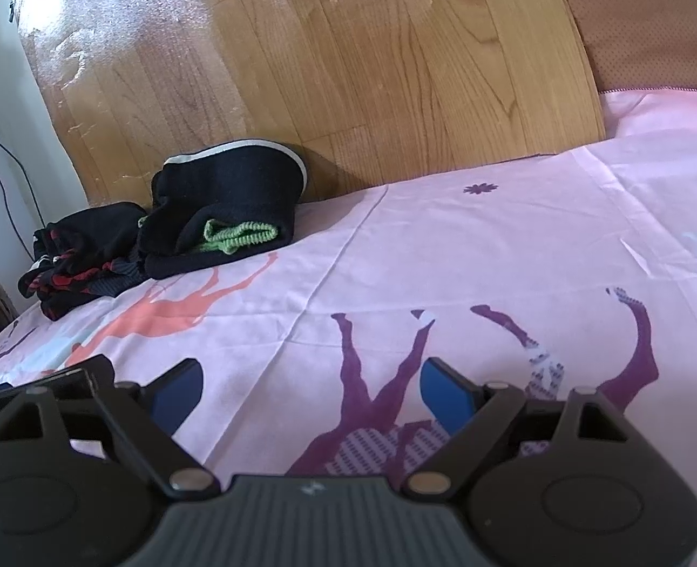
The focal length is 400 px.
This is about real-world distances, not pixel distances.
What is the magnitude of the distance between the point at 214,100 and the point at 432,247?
0.37 m

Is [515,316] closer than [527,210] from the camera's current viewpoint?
Yes

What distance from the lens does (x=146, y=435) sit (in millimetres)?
66

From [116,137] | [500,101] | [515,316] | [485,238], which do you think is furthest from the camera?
[116,137]

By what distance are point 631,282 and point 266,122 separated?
44.8 centimetres

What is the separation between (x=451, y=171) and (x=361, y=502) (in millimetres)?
453

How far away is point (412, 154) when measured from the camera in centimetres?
46.4

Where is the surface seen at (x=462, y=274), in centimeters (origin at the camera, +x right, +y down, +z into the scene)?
(7.2, -0.5, 24.9)

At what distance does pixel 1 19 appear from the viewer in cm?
41.5

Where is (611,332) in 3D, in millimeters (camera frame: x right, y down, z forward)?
(126, 24, 162)

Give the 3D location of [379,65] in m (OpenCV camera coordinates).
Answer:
(0.040, -0.249, 0.418)

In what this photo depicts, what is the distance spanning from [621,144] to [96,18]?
70.7 centimetres

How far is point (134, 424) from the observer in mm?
68

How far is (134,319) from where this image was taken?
341mm

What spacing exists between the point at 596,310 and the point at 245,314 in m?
0.23

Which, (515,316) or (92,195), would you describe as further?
(92,195)

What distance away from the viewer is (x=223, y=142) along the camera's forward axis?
0.51 metres

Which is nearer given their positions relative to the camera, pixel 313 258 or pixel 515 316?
pixel 515 316

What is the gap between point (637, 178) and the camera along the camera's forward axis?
10.75 inches

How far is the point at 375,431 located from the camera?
6.48 inches

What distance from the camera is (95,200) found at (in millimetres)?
605

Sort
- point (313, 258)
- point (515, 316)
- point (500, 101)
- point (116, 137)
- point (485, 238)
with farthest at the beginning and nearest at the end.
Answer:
point (116, 137) > point (500, 101) > point (313, 258) > point (485, 238) > point (515, 316)

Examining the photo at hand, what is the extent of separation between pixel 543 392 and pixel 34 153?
84.5cm
